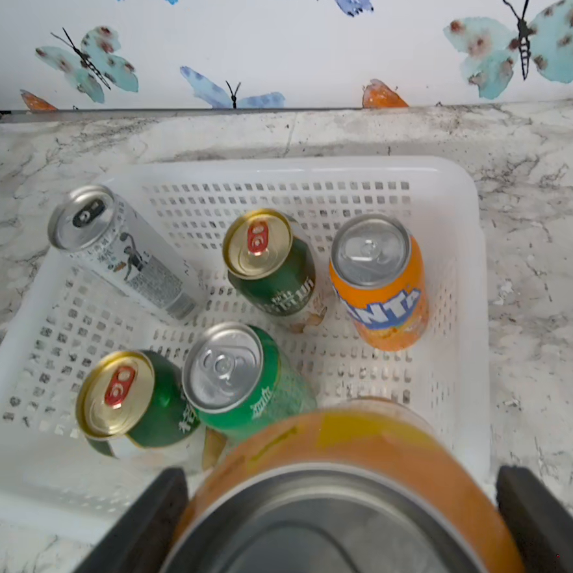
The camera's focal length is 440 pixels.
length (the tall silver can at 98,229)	6 in.
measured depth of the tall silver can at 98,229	12 in.
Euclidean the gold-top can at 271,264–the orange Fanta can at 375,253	3 in.
